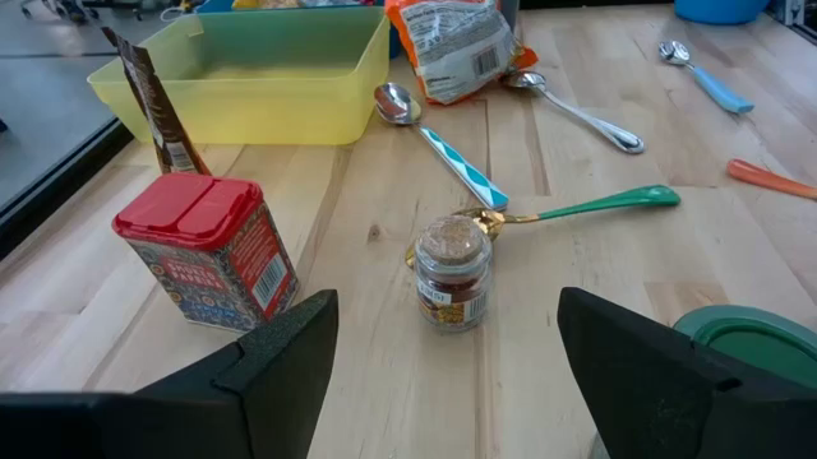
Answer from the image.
[request] If this image were projected onto a see-through screen, is the red tin located at (x=204, y=249) on the right or left for viewers on the projector's side?
[reply] Left.
[request] Would you need to subtract from the red tin located at (x=204, y=249)'s x-coordinate to reach the centre's x?
[reply] No.
